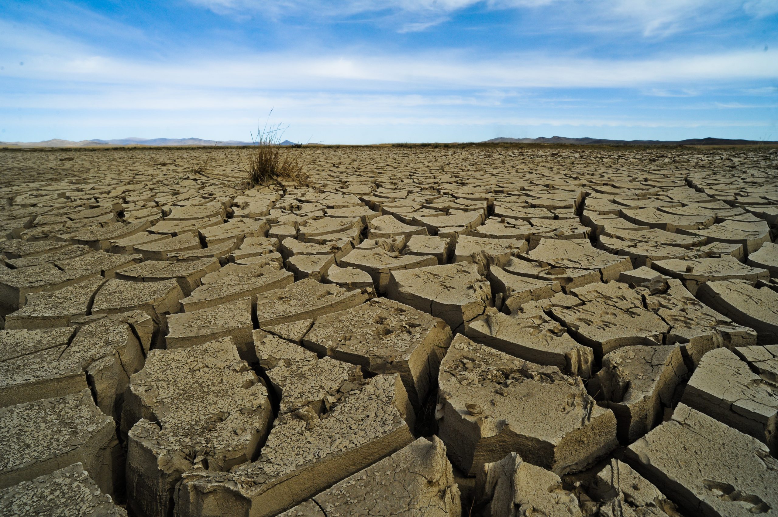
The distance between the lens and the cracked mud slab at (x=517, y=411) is 67.5 centimeters.
